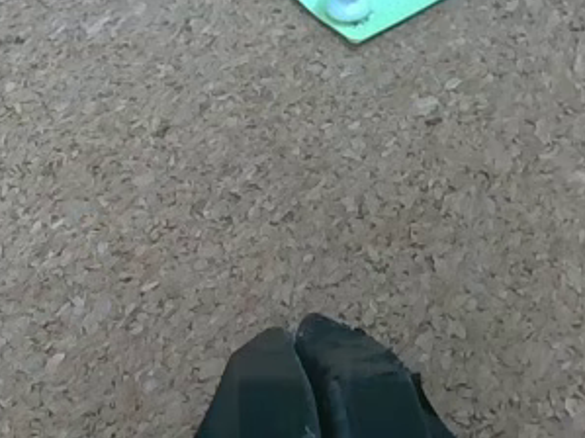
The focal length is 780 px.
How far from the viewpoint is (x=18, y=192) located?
122 mm

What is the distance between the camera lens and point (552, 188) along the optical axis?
0.408 ft

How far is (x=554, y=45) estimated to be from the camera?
14.3 centimetres

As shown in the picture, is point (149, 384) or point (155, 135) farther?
point (155, 135)

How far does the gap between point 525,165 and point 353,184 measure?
1.10 inches

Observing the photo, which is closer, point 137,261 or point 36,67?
point 137,261

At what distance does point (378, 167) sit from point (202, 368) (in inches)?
1.75

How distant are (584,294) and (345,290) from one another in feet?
0.112

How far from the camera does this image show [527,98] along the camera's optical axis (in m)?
0.136

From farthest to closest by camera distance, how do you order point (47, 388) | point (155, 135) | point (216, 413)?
point (155, 135), point (47, 388), point (216, 413)

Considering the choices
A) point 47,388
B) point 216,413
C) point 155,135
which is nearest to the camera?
point 216,413

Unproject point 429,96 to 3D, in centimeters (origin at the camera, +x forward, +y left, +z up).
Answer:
(13.6, -2.3, 2.1)

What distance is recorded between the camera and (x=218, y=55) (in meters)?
0.141

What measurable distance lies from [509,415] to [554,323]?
0.053 ft

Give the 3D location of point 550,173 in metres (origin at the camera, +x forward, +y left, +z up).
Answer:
(0.126, -0.041, 0.007)

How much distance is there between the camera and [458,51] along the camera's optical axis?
0.467 ft

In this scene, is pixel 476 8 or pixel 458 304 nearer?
pixel 458 304

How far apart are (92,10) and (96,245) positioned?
0.054m

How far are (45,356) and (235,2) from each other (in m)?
0.079

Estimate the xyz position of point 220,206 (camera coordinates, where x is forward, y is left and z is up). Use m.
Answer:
(0.121, 0.011, 0.002)

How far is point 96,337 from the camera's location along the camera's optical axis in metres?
0.107

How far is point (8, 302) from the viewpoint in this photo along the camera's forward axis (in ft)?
0.362

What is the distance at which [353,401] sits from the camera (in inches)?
2.97
